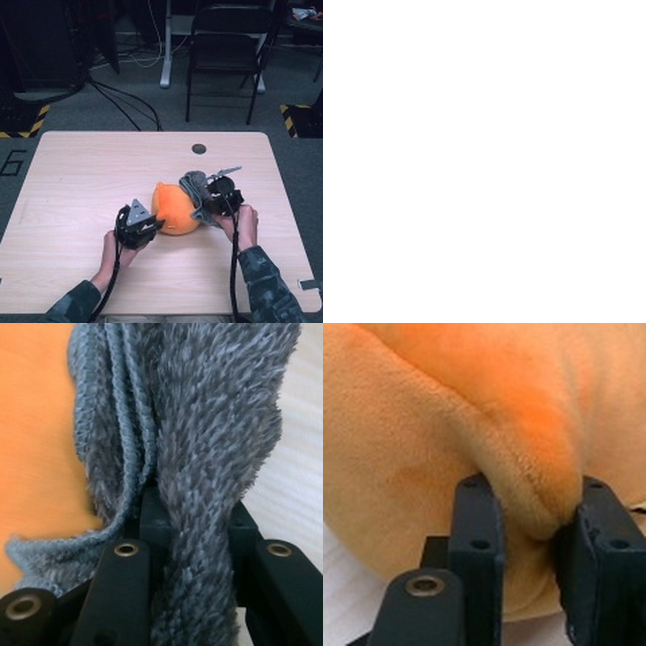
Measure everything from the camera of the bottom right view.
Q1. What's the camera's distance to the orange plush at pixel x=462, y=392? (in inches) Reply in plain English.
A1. The orange plush at pixel x=462, y=392 appears at a camera distance of 4.1 in.

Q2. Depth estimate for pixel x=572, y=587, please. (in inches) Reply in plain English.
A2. The z-distance from the camera to pixel x=572, y=587 is 3.5 in.

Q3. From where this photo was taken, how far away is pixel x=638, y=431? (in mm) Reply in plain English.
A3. Pixel x=638, y=431 has a depth from the camera of 114 mm.

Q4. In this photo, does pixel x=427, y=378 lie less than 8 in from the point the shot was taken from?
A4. Yes

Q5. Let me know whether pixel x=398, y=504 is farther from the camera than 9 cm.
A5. Yes

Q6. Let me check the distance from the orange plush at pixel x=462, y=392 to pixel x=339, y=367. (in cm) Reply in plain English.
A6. As the crow flies, the orange plush at pixel x=462, y=392 to pixel x=339, y=367 is 4.0 cm.

